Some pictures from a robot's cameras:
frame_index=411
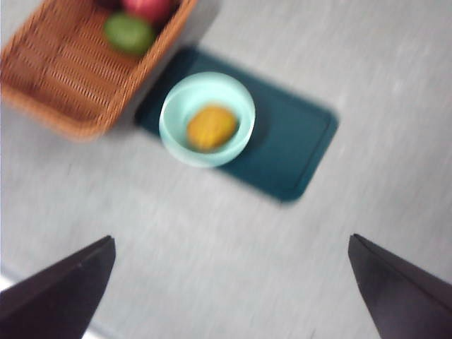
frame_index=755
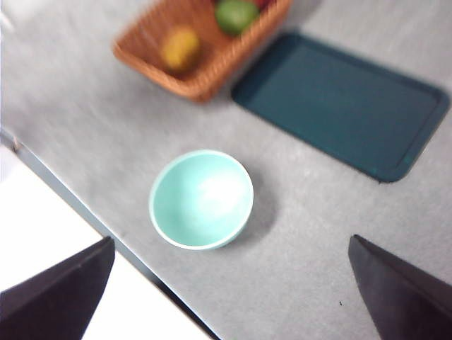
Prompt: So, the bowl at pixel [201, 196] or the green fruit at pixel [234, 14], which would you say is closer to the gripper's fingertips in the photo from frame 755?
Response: bowl

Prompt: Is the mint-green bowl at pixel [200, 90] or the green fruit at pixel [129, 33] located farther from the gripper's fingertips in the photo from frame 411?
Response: green fruit

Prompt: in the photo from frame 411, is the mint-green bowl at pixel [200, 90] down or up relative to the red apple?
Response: down

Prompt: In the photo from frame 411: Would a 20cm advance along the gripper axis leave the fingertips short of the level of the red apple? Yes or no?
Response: Yes

